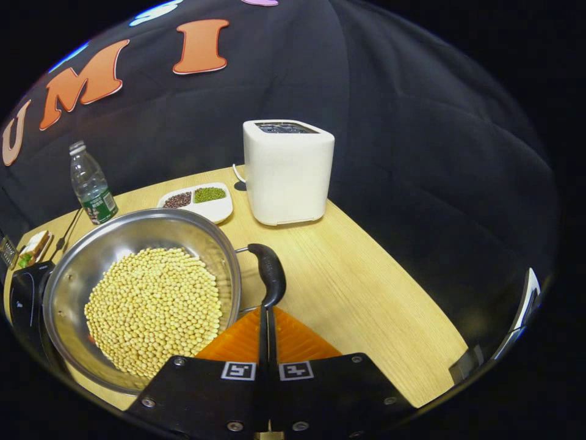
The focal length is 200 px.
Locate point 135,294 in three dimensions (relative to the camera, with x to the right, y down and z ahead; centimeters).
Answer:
(-17.3, 9.6, 15.2)

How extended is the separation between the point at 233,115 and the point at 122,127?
333mm

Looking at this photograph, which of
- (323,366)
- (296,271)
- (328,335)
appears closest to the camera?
(323,366)

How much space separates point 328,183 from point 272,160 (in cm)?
9.1

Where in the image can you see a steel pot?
(74,269)

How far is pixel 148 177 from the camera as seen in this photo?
17.78 inches

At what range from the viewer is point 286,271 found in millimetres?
231

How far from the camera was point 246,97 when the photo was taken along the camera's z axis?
461 mm

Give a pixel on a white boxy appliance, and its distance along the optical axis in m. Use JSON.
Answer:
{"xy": [287, 170], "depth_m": 0.238}

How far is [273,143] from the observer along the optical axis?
21.3cm

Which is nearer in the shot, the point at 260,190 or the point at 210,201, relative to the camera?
the point at 260,190

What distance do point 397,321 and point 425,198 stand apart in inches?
19.14

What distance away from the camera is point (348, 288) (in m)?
0.211

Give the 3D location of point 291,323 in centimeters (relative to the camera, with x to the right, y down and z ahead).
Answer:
(0.1, 7.5, 11.0)

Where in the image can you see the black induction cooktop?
(25, 299)

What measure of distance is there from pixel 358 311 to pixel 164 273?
0.227 metres

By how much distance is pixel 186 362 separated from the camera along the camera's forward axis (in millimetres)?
54

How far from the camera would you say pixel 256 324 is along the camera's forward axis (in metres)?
0.108

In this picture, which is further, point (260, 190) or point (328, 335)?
point (260, 190)

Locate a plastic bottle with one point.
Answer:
(92,183)

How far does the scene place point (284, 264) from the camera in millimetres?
239
